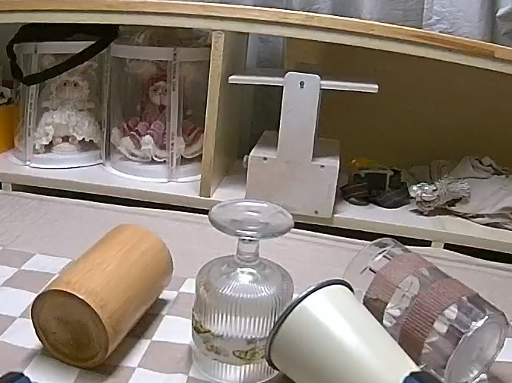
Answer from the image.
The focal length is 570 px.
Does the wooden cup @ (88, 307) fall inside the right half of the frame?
No
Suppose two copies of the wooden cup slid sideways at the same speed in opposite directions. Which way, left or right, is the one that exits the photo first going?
Left
